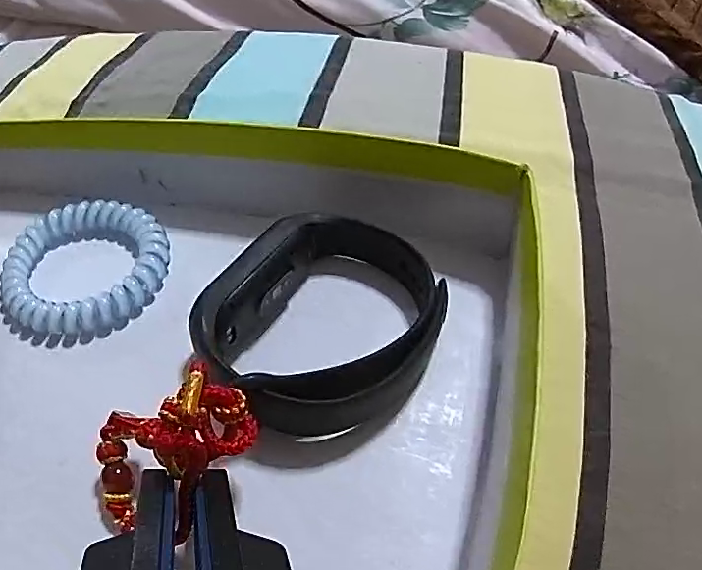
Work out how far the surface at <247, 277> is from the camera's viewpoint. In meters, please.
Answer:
0.148 meters.
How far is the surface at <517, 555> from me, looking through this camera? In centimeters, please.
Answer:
9.5 centimeters.
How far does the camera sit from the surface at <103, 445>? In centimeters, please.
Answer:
12.4 centimeters.
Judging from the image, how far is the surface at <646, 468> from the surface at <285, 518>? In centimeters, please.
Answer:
9.2 centimeters.
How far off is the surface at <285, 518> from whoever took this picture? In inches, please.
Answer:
5.0 inches.
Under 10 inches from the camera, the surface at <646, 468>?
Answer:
Yes.
